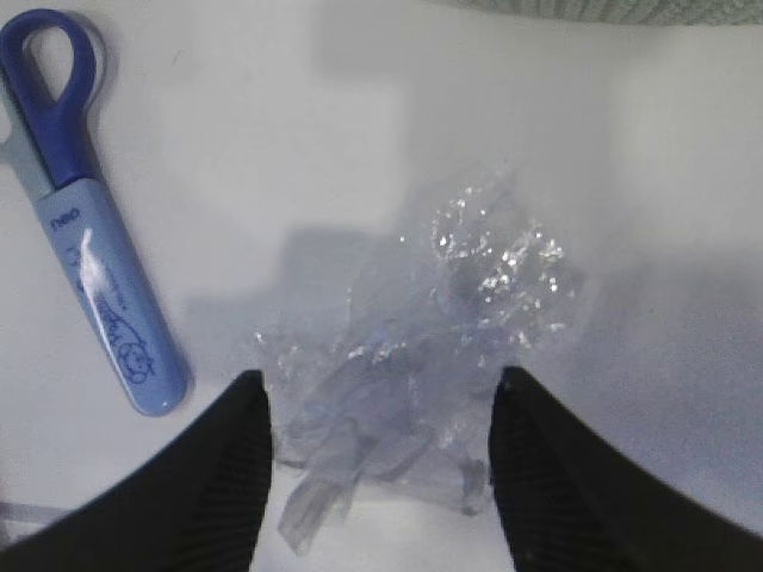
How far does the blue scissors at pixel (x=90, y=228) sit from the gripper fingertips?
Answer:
3.8 in
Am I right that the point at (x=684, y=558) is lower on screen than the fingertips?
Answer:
yes
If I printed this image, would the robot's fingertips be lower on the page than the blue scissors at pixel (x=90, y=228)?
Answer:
yes
